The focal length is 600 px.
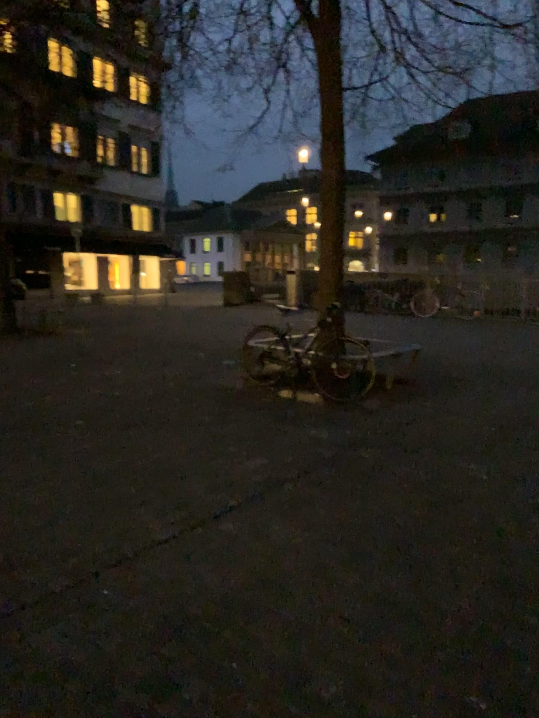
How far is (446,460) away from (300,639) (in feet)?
7.76

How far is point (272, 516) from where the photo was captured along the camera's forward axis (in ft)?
10.6

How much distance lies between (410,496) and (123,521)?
165 cm

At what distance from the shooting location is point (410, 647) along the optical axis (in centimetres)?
213

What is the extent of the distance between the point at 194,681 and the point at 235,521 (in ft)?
4.15

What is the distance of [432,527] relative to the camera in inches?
124

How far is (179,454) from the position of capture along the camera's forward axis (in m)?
4.25

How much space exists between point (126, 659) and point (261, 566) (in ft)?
2.63

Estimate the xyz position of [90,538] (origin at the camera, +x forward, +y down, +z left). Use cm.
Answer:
(291, 91, 87)

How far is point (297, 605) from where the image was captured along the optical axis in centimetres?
238

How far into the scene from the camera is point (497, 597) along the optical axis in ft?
8.17

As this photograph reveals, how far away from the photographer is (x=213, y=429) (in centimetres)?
488

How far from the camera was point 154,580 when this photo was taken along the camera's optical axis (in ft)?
8.34

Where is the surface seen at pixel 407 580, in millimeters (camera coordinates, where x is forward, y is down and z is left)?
(2592, 994, -600)

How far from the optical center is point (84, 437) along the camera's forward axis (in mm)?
4605

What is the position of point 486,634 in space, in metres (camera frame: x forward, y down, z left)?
(2.23, 1.05, -0.81)

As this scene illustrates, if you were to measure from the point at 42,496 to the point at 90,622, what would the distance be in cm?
136
